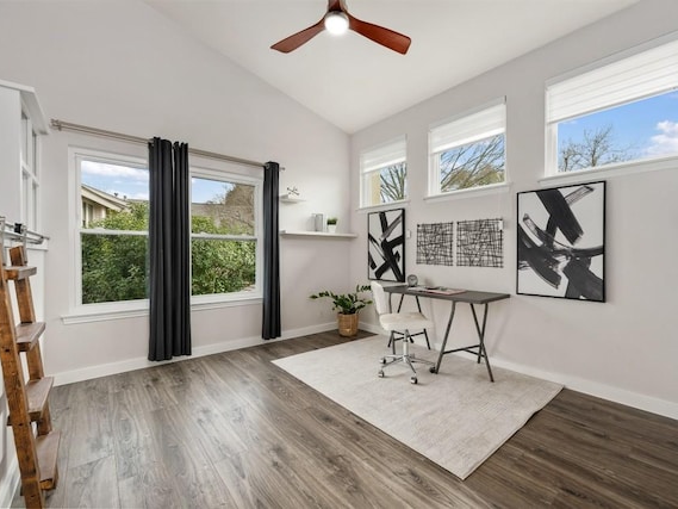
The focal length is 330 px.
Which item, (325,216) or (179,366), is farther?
(325,216)

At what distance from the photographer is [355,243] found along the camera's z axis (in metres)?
5.14

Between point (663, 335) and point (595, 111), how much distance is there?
1875 millimetres

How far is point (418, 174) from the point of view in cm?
412

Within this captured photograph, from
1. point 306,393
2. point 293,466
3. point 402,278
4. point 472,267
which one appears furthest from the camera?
point 402,278

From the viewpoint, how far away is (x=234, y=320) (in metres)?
4.15

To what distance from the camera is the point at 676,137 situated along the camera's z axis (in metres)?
2.32

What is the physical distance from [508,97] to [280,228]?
121 inches

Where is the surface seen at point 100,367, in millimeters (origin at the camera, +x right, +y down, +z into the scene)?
(-2327, 1111, 3322)

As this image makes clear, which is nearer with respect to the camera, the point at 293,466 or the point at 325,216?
the point at 293,466

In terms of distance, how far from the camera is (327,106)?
15.3 ft

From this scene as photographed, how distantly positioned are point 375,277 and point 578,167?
8.91 ft

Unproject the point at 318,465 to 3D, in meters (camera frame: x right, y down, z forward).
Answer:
(-0.11, 1.21, 1.89)

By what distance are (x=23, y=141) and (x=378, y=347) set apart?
3825 mm

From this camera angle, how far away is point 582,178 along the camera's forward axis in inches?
106

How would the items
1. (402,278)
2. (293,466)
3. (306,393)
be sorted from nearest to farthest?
1. (293,466)
2. (306,393)
3. (402,278)

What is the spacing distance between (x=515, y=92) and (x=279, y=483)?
12.3ft

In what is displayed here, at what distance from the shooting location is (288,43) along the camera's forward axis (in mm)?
2517

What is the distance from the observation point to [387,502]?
1.59 meters

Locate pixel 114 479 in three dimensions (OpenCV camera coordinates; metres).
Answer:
(-1.21, 1.22, 1.83)

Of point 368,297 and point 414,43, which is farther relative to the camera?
point 368,297

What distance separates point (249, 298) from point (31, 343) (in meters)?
2.86

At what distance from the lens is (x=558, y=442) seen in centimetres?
201
